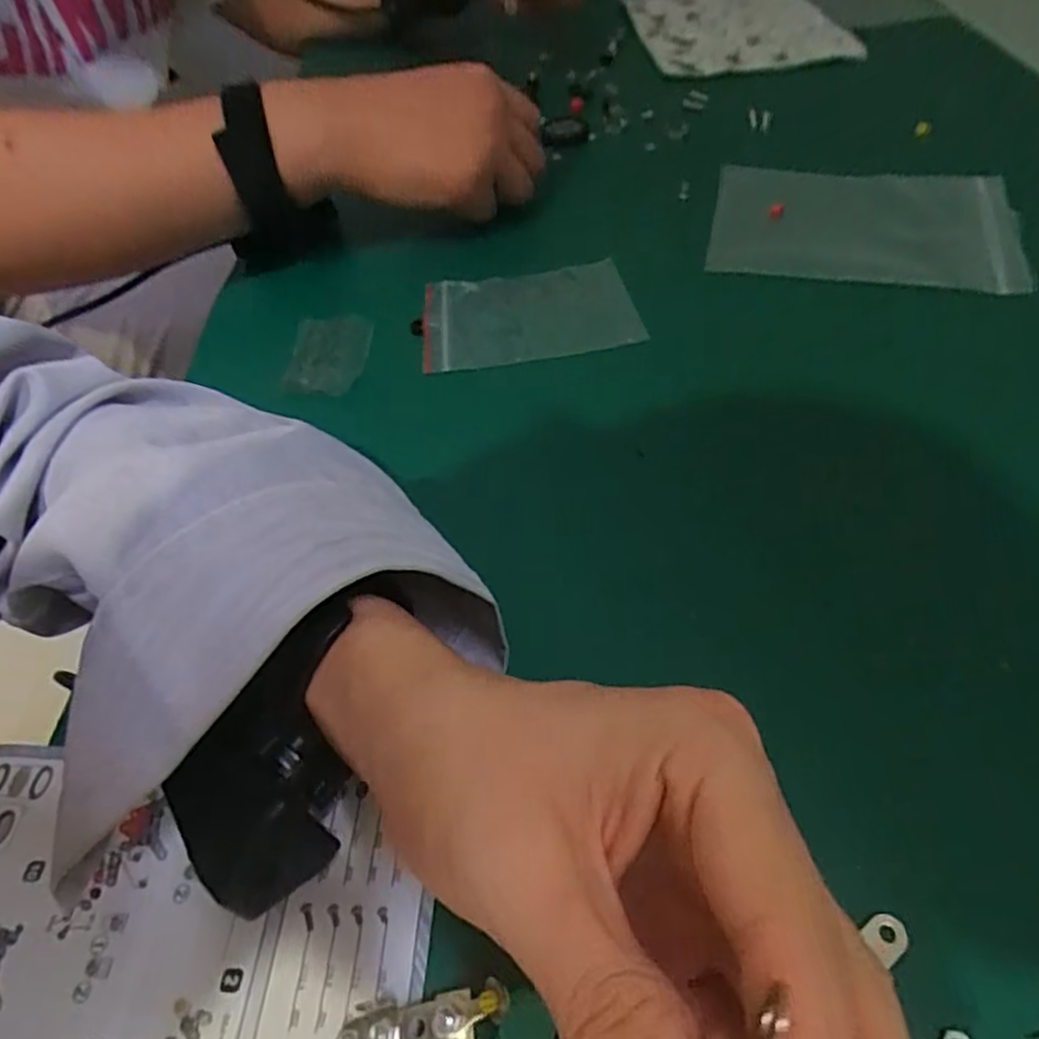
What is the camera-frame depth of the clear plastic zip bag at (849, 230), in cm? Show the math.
Edge pixels: (714, 213), (1020, 238)
True size across the line of sight: about 18.0 cm
Apparent size = sqrt((1020 - 714)^2 + (238 - 213)^2) = 307 px
Focal length: about 690 px
Distance = focal length * true size / apparent size = 690 * 18.0 / 307 = 40.5 cm
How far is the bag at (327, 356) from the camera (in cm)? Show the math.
Edge pixels: (282, 384), (371, 323)
True size across the line of sight: about 5.7 cm
Apparent size = sqrt((371 - 282)^2 + (384 - 323)^2) = 108 px
Distance = focal length * true size / apparent size = 690 * 5.7 / 108 = 36.4 cm
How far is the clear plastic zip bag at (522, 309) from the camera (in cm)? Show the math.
Edge pixels: (422, 330), (633, 303)
True size across the line of sight: about 11.5 cm
Apparent size = sqrt((633 - 422)^2 + (330 - 303)^2) = 213 px
Distance = focal length * true size / apparent size = 690 * 11.5 / 213 = 37.3 cm
